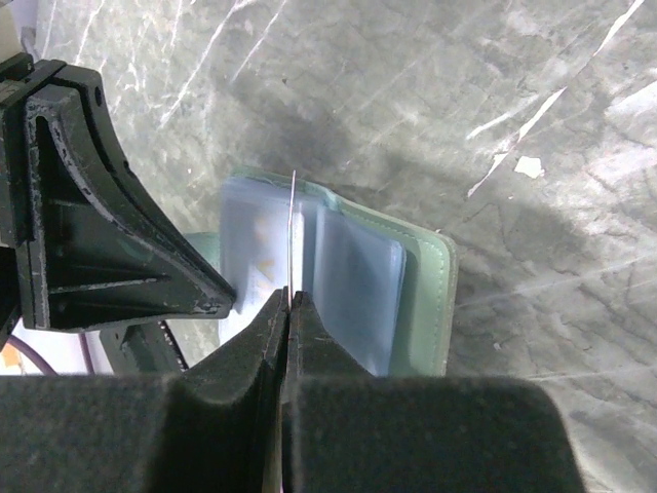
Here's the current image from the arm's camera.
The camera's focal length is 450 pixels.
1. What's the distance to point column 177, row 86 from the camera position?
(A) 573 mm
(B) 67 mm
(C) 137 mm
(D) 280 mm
D
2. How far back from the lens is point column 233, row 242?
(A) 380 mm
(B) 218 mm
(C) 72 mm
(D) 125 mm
B
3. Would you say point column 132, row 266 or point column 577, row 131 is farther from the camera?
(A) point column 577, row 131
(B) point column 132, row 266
B
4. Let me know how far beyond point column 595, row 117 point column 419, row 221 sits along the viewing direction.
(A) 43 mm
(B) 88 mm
A
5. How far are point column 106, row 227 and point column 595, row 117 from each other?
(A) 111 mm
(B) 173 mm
B
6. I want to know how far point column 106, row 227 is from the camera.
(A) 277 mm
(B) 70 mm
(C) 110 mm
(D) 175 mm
D
